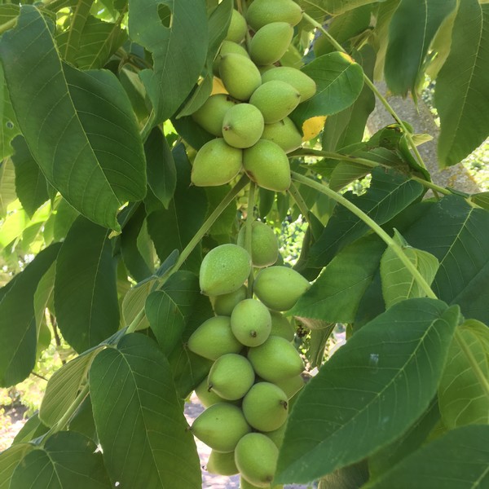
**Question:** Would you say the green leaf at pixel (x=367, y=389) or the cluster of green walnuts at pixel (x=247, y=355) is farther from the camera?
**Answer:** cluster of green walnuts

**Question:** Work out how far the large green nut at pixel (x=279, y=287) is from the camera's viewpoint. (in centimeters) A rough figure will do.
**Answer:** 71

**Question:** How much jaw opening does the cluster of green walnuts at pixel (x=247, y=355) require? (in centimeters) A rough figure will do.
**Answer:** 9

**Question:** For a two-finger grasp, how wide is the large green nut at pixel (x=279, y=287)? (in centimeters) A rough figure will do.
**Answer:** 4

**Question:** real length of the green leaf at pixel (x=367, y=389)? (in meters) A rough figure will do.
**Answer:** 0.15

